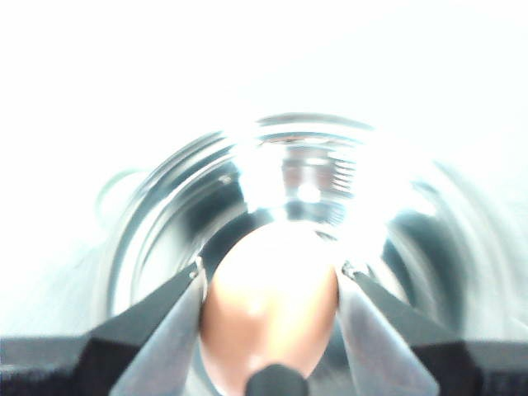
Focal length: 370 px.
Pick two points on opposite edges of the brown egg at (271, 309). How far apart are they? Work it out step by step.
Actual size ≈ 4.3 cm
Endpoints: (203, 309), (335, 309)
Size in the image = 335 − 203 = 132 px
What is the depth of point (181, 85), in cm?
45.1
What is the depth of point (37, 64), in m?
0.484
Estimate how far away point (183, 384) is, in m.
0.115
